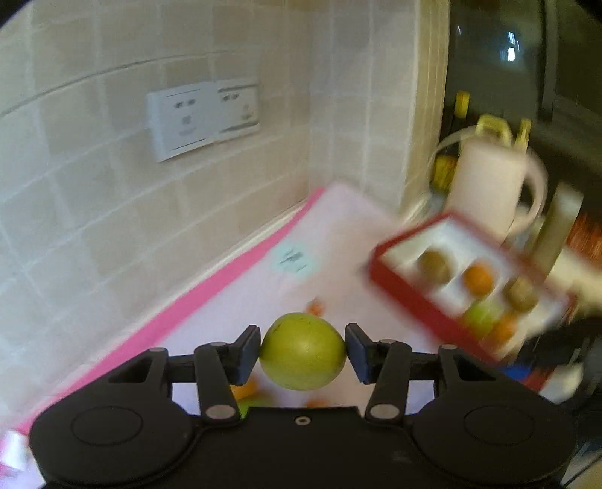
[request] Would the green apple go between two walls 1 in apart? Write 1 for yes and 0 for no.
[reply] 0
[request] Which has the larger distance to the camera, the white kettle or the green apple?
[reply] the white kettle
[request] I'd like to know the distance between the white kettle located at (489, 187) and the box located at (414, 301).
[reply] 11.4 in
